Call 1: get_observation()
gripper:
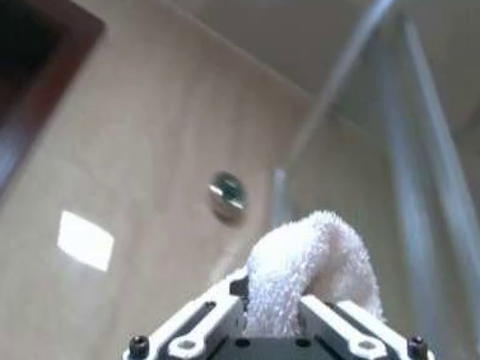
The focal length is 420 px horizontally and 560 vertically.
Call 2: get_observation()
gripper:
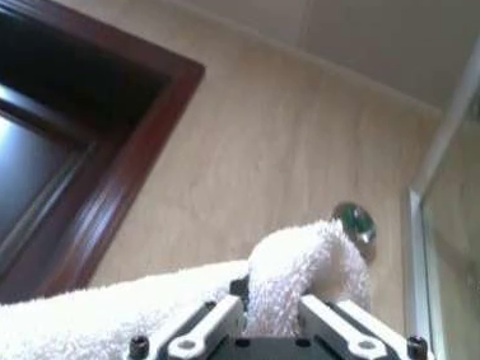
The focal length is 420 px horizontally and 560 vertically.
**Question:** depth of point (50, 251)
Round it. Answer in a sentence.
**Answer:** The depth is 76 centimeters.

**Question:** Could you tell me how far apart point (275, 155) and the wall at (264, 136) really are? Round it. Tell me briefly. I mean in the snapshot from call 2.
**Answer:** Just about 5 centimeters.

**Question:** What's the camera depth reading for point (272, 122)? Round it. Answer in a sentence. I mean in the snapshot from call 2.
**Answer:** It's about 94 centimeters away.

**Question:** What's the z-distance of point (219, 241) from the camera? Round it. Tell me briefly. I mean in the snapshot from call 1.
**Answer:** Roughly 89 centimeters.

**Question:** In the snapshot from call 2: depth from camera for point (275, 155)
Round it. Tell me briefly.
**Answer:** Roughly 87 centimeters from the viewpoint.

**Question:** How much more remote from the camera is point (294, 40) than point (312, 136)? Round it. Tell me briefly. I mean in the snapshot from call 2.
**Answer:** Roughly 17 centimeters farther from the camera.

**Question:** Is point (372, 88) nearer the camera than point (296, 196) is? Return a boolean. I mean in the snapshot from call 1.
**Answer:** True

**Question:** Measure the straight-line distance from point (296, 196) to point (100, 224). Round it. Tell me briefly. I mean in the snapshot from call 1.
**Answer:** roughly 44 centimeters

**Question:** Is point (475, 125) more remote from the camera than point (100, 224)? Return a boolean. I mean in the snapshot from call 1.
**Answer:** True

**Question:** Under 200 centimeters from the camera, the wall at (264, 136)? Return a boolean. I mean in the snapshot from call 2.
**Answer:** True

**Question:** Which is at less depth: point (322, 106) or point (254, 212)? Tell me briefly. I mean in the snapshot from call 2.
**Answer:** Going with point (254, 212).

